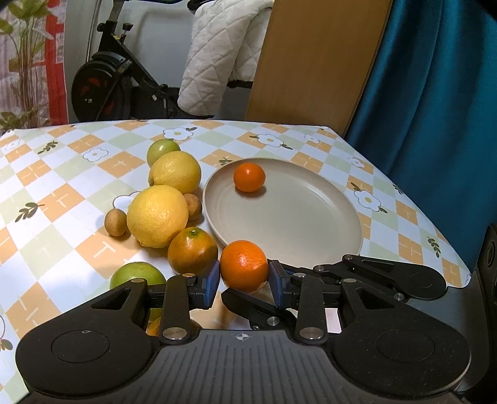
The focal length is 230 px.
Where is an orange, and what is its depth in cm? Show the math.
Position in the image: (249, 176)
Opposite edges: (233, 177), (265, 177)
Apparent size = 265 − 233 = 32 px
Actual size ≈ 4.1 cm
Distance = focal length × actual size / apparent size = 230 × 4.1 / 32 = 29.5 cm
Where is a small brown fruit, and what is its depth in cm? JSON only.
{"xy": [114, 223], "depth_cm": 19.8}
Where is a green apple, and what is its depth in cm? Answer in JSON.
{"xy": [163, 146], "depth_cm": 27.4}
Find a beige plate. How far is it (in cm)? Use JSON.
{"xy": [301, 220], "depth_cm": 27.9}
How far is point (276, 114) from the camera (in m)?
0.647
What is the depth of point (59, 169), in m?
0.260
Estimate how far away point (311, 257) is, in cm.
24.0
